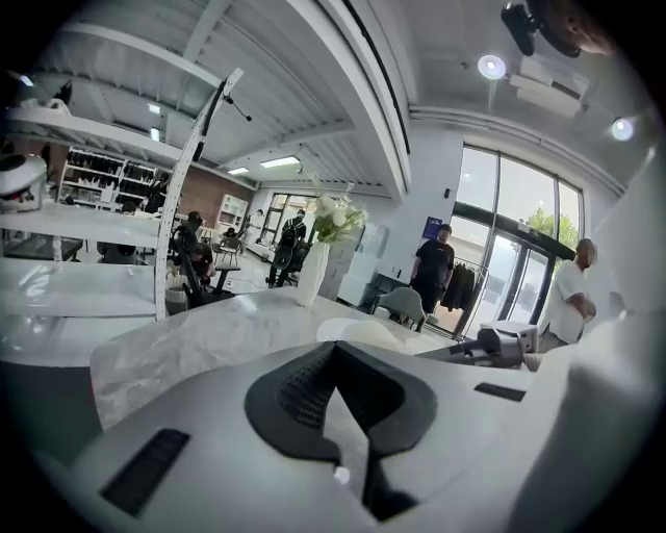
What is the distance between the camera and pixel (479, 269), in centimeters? Approx. 244.4 centimeters.
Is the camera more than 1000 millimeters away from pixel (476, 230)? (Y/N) Y.
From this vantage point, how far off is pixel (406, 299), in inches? Approx. 59.7 inches.
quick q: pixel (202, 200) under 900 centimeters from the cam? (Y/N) Y.
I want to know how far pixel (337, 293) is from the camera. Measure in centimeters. Approx. 323.2 centimeters.
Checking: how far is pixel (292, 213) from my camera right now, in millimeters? Approx. 4643 millimeters.
